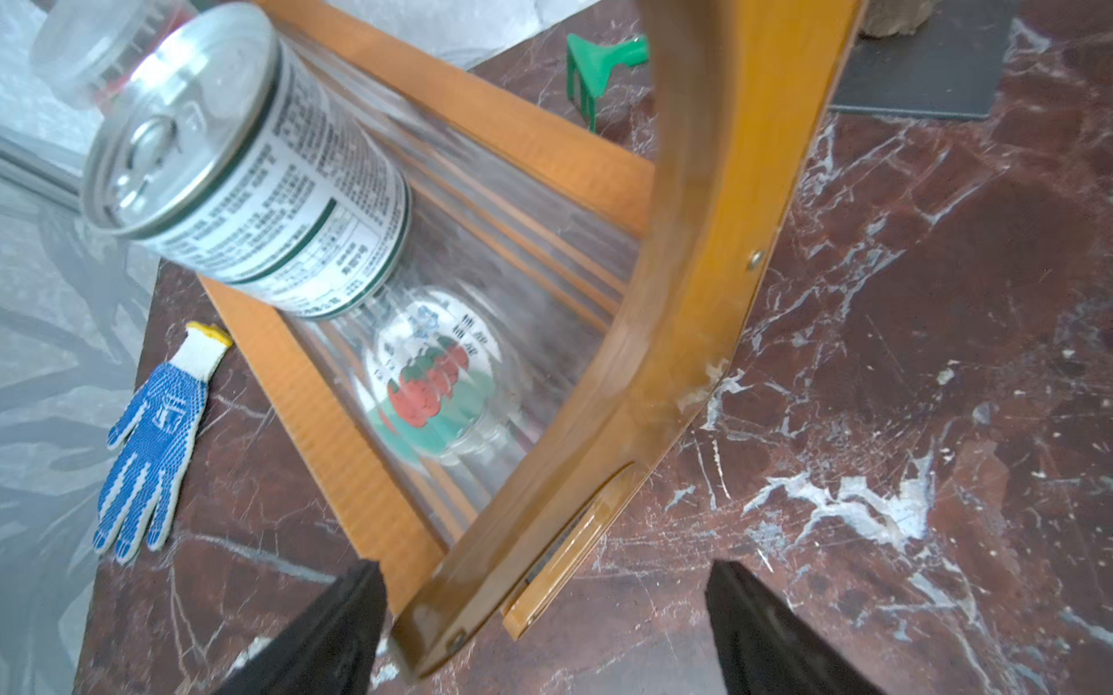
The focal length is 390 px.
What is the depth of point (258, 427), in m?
0.36
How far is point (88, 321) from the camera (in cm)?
47.3
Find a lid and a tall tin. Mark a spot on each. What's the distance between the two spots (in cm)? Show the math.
Lid: pixel (171, 136), depth ≈ 10.9 cm
Tall tin: pixel (237, 172), depth ≈ 10.3 cm
Difference in the image plane ≈ 2.6 cm
Depth difference = 10.9 − 10.3 = 0.6 cm
Straight-line distance = √(difference in the image plane² + depth difference²) = √(2.6² + 0.6²) = 2.7 cm
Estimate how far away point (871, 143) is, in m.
0.26
